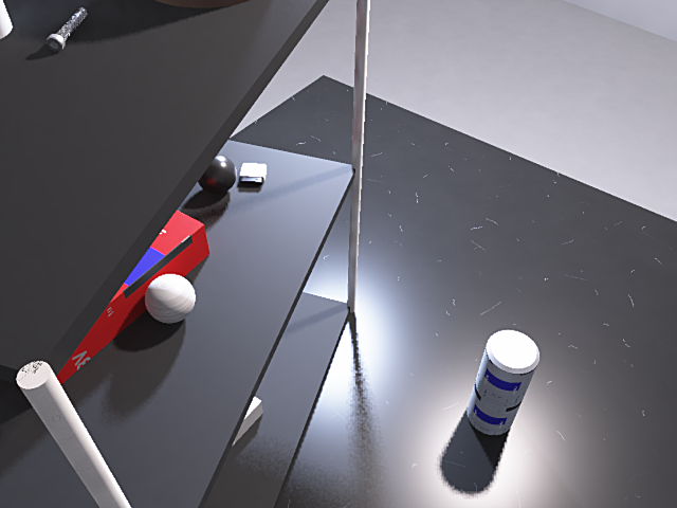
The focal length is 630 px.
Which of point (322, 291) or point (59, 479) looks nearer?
point (59, 479)

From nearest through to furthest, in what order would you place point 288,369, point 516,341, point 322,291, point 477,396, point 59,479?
point 59,479 < point 516,341 < point 477,396 < point 288,369 < point 322,291

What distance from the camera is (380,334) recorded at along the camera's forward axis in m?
0.810

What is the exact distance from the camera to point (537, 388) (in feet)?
2.484

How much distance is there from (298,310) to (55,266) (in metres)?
0.578

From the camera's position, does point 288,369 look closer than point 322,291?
Yes

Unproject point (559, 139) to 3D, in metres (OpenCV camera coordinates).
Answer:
(0.745, -0.388, 2.124)

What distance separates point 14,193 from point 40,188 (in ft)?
0.037

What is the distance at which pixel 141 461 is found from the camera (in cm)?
43.6

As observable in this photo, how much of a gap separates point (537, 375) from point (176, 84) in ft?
1.944

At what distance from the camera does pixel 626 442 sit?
2.329ft

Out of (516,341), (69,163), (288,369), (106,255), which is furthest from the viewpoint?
(288,369)

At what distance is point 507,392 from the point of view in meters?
0.644

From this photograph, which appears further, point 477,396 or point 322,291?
point 322,291

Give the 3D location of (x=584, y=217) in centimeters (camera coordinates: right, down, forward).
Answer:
(37.8, -5.6, 96.7)

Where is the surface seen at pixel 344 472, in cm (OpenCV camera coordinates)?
(0.6, 23.7, 68.3)

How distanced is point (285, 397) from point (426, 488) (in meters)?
0.188

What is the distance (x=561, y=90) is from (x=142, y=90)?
226.2 cm

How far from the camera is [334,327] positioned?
803 mm

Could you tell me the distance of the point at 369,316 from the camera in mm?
830

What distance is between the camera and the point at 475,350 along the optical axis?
0.794 metres

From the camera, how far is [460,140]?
3.613ft

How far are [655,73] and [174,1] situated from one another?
97.37 inches
